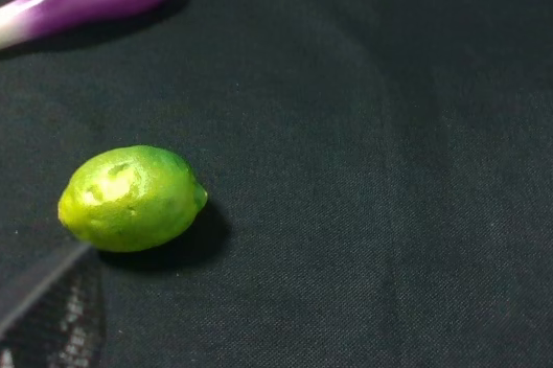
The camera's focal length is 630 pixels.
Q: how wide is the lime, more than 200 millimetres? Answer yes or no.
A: no
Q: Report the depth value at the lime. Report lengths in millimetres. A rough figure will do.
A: approximately 334 millimetres
